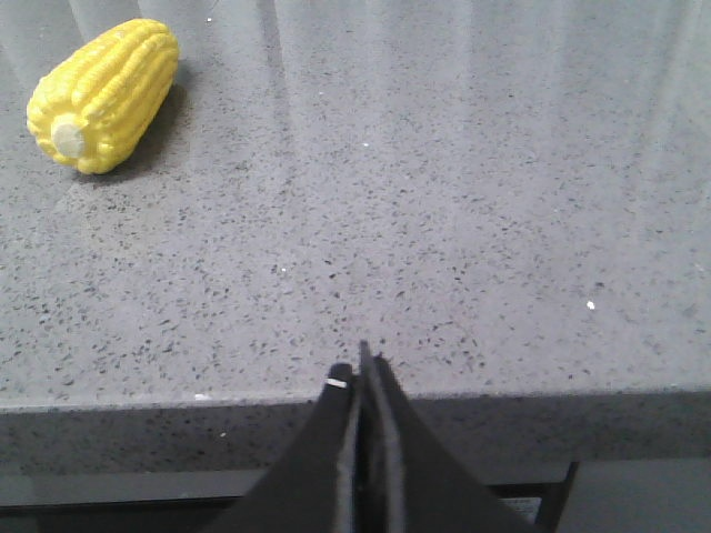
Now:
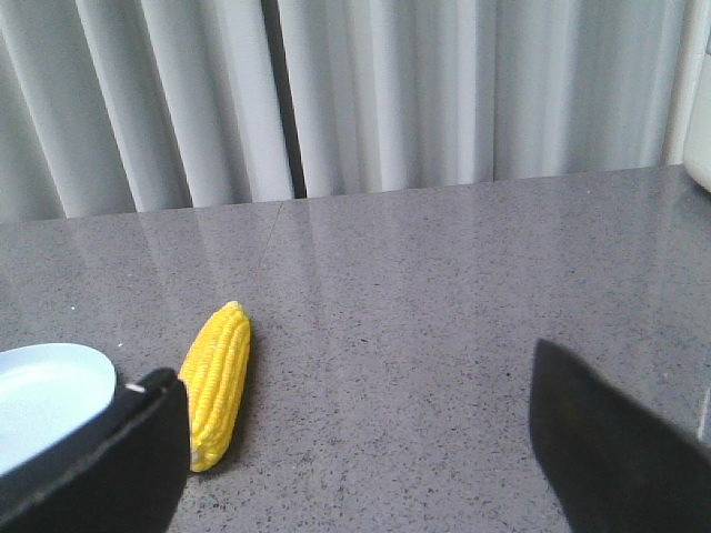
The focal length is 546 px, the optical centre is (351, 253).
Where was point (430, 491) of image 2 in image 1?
[402, 192]
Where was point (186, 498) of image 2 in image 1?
[72, 201]
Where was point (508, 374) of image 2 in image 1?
[511, 96]
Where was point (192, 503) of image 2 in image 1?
[80, 206]
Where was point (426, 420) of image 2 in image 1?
[401, 134]
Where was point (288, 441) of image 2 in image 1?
[218, 153]
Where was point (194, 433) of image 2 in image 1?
[76, 107]
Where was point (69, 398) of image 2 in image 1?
out of view
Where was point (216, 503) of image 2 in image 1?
[112, 205]
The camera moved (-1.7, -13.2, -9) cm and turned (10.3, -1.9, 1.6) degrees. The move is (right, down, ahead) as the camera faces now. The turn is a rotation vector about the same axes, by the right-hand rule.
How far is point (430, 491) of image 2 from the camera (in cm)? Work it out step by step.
Same point in image 1: (402, 192)
Lens distortion: small
Without the rotation = (402, 192) rotated by (-10.3, 1.9, -1.6) degrees = (420, 289)
Shift in y = 289 - 491 = -202 px
Pixels from centre = 289 - 253 = 36 px
Depth = (focal length * move down - pixels from centre * move ahead) / shift = (546 * (-13.2) - 36 * (-9)) / (-202) = (-7207.2 - (-324)) / (-202) = -6883.2 / (-202) = 34.1 cm
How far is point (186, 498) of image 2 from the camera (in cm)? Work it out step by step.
Same point in image 1: (72, 201)
Lens distortion: small
Without the rotation = (72, 201) rotated by (-10.3, 1.9, -1.6) degrees = (94, 307)
Shift in y = 307 - 498 = -191 px
Pixels from centre = 307 - 253 = 54 px
Depth = (focal length * move down - pixels from centre * move ahead) / shift = (546 * (-13.2) - 54 * (-9)) / (-191) = (-7207.2 - (-486)) / (-191) = -6721.2 / (-191) = 35.2 cm
